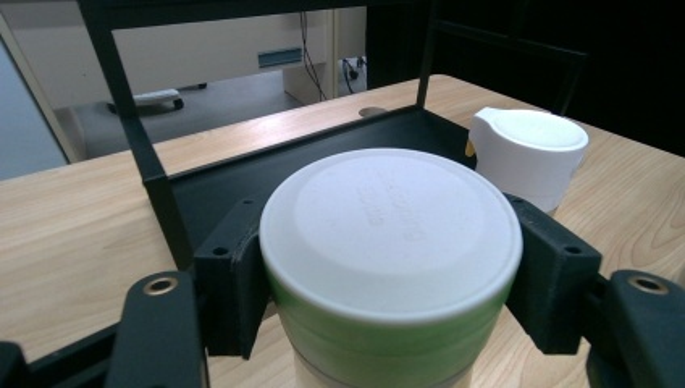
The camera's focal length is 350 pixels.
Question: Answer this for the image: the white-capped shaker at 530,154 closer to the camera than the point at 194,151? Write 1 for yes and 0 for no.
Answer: 1

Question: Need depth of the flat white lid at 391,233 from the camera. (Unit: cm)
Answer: around 6.6 cm

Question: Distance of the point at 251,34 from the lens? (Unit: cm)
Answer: around 156.0 cm

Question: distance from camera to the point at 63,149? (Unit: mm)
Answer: around 1457 mm

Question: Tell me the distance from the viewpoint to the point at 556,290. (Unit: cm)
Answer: around 6.7 cm

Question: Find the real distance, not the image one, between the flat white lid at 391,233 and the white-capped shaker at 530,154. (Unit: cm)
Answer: around 19.5 cm

